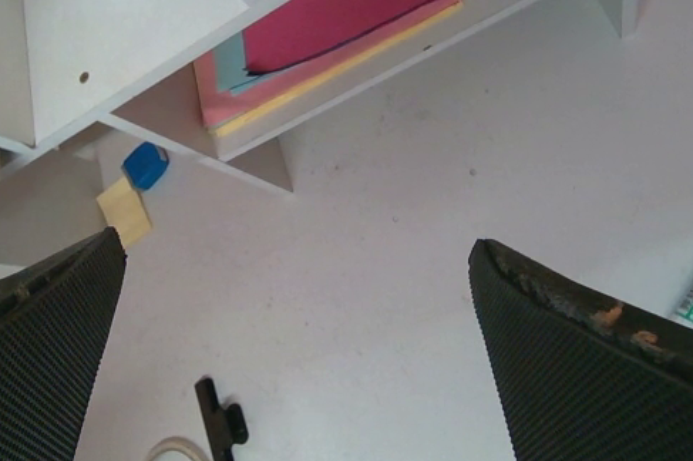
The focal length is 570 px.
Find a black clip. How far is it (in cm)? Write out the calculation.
Position in the image: (225, 424)
Edge pixels: (208, 436), (246, 427)
Apparent size = √((246 − 208)² + (436 − 427)²) = 39 px
True size ≈ 3.8 cm
Depth = focal length × true size / apparent size = 570 × 3.8 / 39 = 55.5 cm
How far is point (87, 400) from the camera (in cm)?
12.6
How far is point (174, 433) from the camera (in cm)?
55.9
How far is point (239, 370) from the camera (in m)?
0.54
